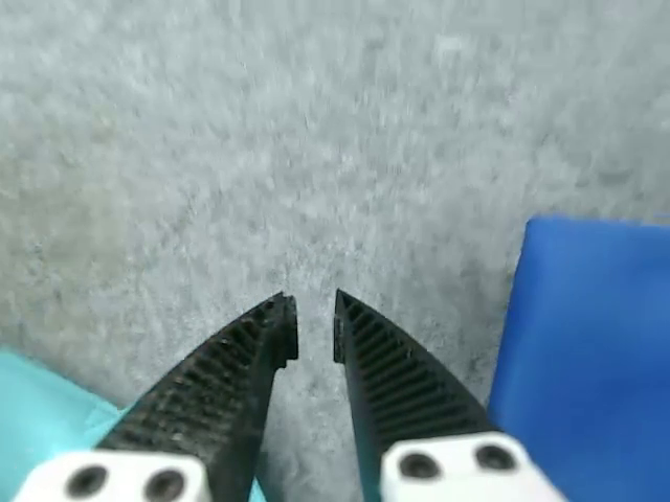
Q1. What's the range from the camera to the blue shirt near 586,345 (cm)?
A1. 14.2 cm.

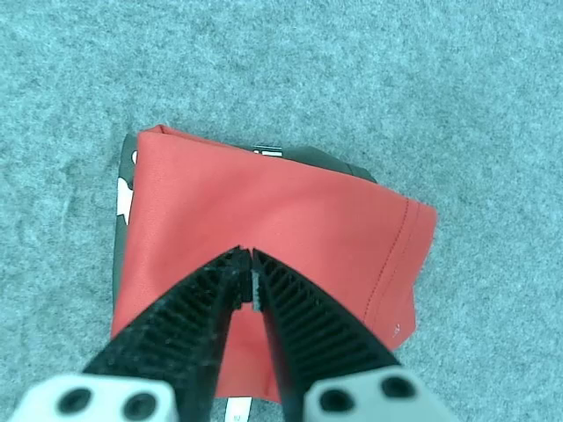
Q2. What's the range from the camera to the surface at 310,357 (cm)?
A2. 8.9 cm.

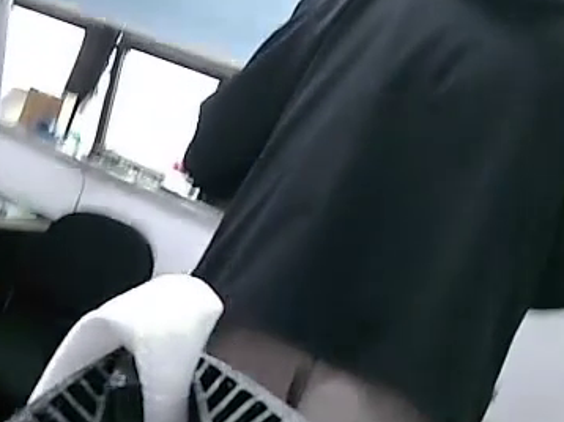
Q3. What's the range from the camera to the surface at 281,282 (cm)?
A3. 77.0 cm.

